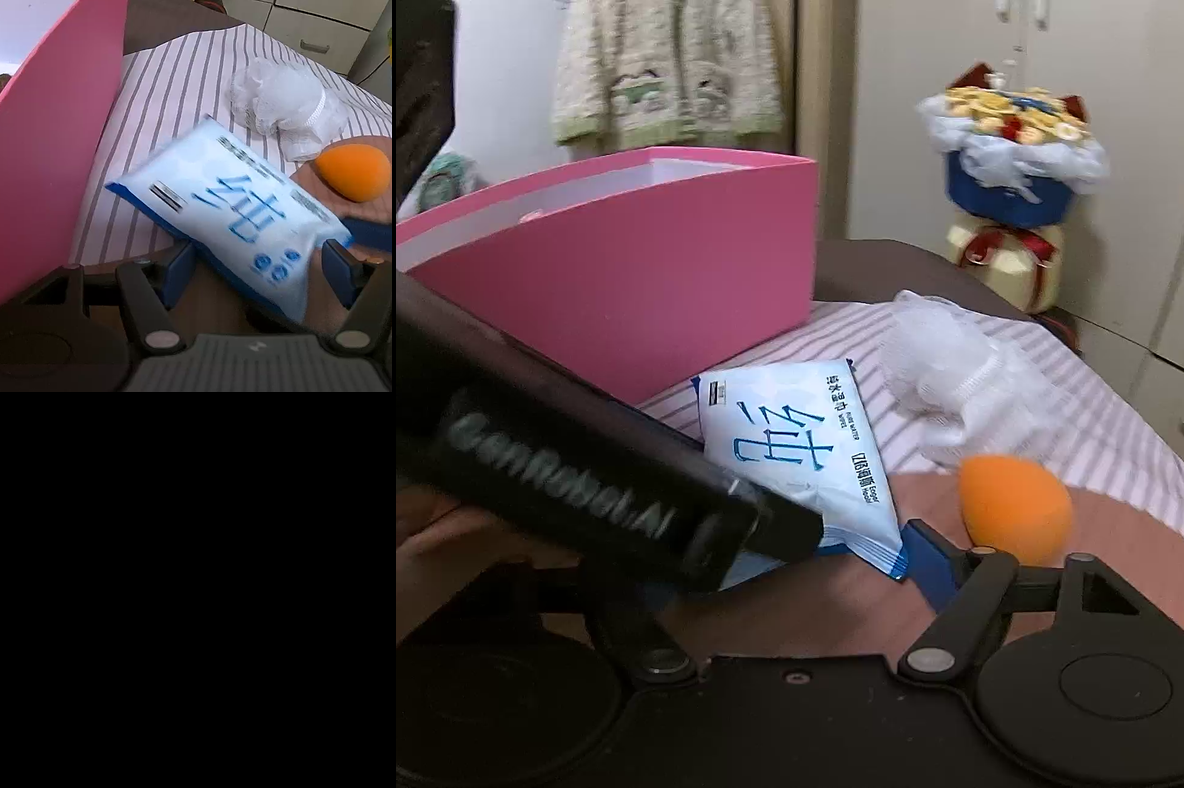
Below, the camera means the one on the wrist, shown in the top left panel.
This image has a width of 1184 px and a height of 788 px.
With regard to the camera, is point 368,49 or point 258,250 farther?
point 368,49

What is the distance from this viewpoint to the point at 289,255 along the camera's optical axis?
0.511 feet

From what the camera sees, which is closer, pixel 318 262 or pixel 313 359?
pixel 313 359

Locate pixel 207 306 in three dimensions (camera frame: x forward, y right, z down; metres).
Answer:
(0.157, 0.004, 0.056)

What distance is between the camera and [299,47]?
886 millimetres

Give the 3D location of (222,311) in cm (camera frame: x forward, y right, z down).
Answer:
(15.7, 1.2, 5.8)

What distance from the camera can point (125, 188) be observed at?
16.4 centimetres

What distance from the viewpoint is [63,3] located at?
18.2 cm

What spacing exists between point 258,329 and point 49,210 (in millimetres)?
110

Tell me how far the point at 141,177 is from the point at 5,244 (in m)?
0.095

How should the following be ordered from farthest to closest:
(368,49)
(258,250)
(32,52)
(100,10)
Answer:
(368,49)
(258,250)
(100,10)
(32,52)

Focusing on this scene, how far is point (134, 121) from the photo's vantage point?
0.215 meters

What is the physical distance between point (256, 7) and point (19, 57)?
2.481 ft

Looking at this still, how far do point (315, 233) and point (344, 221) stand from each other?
0.028 meters

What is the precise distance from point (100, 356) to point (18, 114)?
63 mm

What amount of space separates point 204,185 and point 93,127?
2.85 inches

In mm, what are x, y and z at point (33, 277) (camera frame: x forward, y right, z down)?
(104, -59, 30)

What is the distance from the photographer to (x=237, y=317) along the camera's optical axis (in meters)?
0.156

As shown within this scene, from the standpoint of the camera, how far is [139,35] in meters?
0.277

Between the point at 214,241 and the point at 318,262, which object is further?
the point at 318,262

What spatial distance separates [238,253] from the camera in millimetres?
155

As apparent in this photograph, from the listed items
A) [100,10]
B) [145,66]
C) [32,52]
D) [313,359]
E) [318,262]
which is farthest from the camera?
[145,66]

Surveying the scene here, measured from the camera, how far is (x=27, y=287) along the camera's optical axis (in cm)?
9.7
